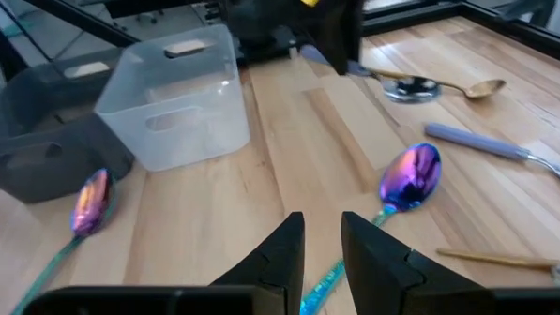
Input: Working up from the photo's lower edge, would the gold spoon at (x=486, y=88) be met later than the iridescent spoon at (x=411, y=174)?
Output: Yes
Input: Turned upside down by a half turn, would the image show the iridescent spoon at (x=411, y=174) in its right half?
Output: No
Input: Scanning this photo from bottom to top, which of the iridescent spoon at (x=411, y=174) or the gold spoon at (x=486, y=88) do you reach last?
Output: The gold spoon
